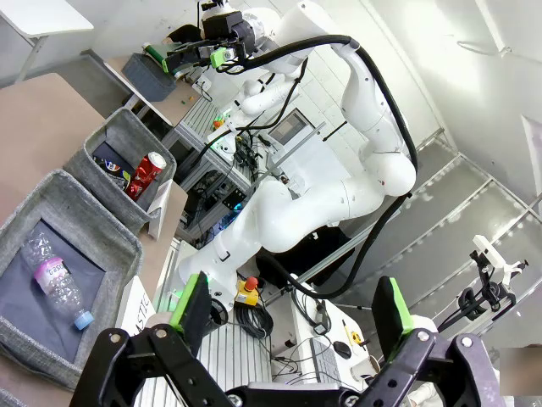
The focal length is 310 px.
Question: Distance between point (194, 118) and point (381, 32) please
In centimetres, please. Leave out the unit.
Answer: 216.4

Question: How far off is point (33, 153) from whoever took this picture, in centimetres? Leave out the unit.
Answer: 50.4

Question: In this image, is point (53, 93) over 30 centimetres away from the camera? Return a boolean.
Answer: True

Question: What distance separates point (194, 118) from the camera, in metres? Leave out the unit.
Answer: 1.912

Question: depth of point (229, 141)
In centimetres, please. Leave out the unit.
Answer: 185.2

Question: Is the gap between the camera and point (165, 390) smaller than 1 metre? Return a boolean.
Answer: True

